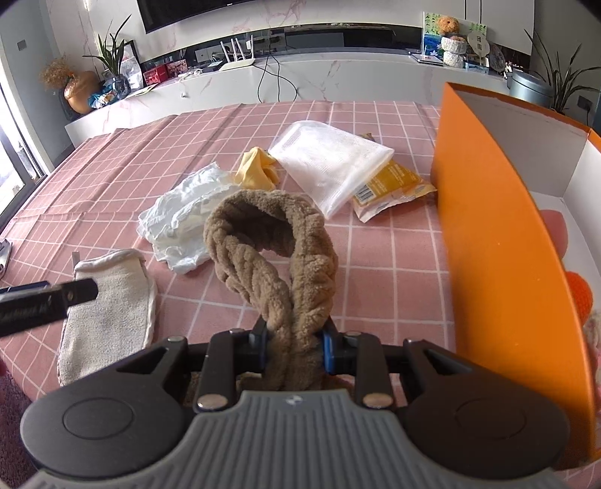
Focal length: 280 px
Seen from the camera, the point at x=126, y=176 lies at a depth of 38 centimeters.
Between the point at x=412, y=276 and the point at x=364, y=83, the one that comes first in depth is the point at x=412, y=276.
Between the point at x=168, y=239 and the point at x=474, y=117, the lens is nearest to the point at x=474, y=117.
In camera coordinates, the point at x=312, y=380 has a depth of 9 centimeters.
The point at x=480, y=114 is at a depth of 21 centimeters.
